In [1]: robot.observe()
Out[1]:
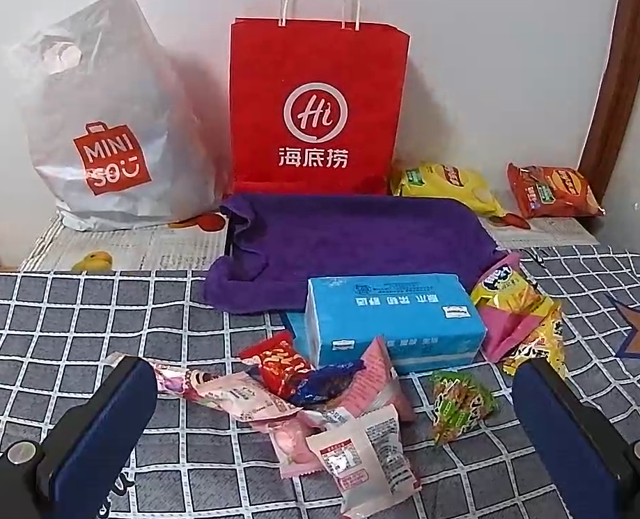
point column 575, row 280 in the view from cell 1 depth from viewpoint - 519 millimeters
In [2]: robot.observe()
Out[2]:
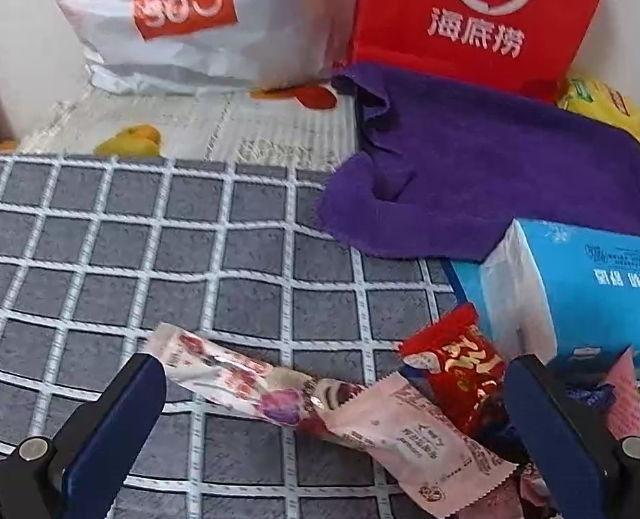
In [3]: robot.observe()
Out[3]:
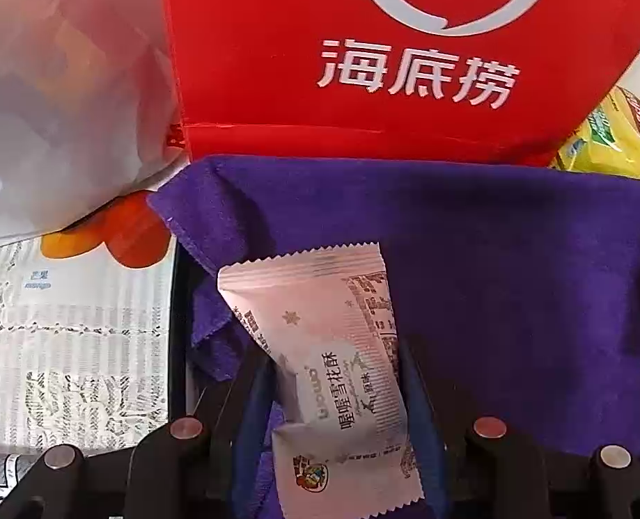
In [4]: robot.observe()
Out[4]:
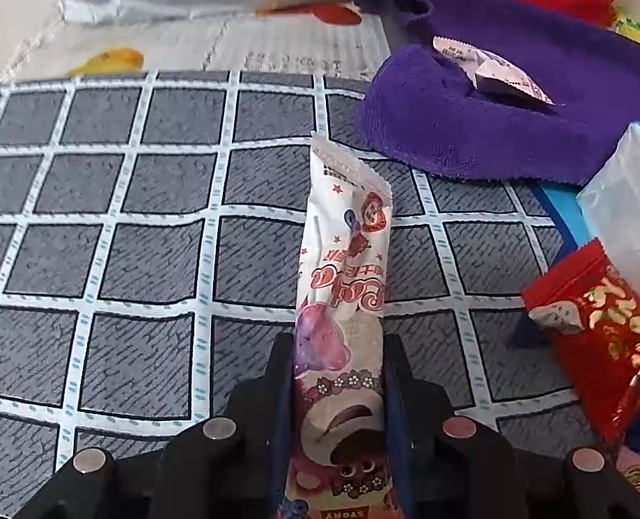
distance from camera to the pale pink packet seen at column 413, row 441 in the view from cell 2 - 162 millimeters
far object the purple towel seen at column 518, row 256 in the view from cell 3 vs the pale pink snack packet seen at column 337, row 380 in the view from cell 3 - the purple towel
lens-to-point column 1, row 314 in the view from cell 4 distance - 121 millimeters
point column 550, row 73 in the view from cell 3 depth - 173 millimeters
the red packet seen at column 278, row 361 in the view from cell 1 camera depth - 358 millimeters
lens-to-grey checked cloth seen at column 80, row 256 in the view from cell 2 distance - 232 millimeters
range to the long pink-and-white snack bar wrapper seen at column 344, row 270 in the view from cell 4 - 110 millimeters
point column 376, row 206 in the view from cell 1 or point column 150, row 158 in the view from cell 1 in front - point column 150, row 158 in the view from cell 1
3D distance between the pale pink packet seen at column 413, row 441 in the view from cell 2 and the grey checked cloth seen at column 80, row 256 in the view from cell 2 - 211 millimeters
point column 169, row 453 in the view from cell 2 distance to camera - 173 millimeters
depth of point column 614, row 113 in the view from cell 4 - 243 millimeters
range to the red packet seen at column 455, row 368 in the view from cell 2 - 193 millimeters
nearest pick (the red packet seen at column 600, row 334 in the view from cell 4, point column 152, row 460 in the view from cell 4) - point column 152, row 460 in the view from cell 4
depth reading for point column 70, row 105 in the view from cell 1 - 428 millimeters
